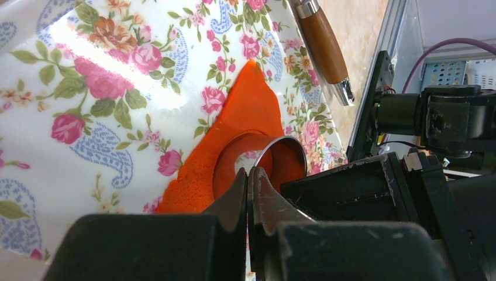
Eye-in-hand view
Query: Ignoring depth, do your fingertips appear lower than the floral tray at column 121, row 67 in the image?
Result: Yes.
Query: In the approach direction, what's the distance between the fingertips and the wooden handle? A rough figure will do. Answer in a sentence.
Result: That'd be 14 centimetres.
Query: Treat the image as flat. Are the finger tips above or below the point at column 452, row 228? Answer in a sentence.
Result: The finger tips appear above the point at column 452, row 228 in the image.
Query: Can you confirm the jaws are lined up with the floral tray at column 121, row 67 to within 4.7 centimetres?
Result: No
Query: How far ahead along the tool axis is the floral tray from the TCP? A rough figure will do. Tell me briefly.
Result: 3 centimetres in the pointing direction.
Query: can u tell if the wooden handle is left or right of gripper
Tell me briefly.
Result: Right for the wooden handle.
